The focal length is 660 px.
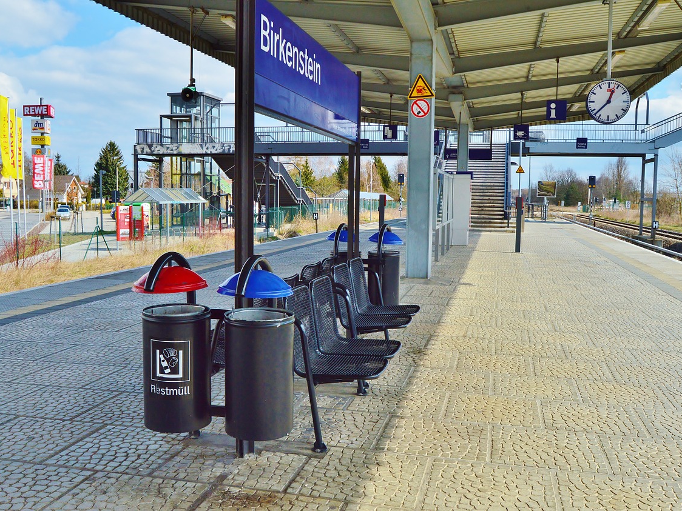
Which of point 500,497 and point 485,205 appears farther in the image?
point 485,205

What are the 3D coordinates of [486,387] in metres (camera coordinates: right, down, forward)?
(1.20, 1.09, 5.40)

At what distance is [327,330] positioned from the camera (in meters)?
5.05

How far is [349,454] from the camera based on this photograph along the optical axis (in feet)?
13.1

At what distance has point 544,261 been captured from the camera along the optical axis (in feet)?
52.5

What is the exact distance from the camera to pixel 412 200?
12251 millimetres

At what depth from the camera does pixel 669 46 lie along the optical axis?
15552 millimetres

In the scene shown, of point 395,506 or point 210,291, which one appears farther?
point 210,291

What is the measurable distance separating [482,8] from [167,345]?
30.2ft

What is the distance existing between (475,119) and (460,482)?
27.9 metres

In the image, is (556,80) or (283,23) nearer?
(283,23)

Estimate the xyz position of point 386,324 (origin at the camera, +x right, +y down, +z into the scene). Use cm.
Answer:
(39, 59, 561)

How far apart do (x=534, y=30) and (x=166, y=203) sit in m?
17.2

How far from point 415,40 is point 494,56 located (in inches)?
169

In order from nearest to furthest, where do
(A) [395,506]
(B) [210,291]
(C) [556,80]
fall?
1. (A) [395,506]
2. (B) [210,291]
3. (C) [556,80]

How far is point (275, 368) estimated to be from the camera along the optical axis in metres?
3.61

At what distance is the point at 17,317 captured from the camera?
8.30m

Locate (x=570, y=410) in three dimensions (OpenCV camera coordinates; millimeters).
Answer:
(1699, 1149, 4821)

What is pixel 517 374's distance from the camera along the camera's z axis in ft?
19.0

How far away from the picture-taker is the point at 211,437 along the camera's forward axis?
428 centimetres

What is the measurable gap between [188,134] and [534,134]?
66.0 feet

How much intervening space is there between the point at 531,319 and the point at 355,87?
3.68 metres

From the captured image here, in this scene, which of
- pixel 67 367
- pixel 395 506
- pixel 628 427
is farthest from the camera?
pixel 67 367
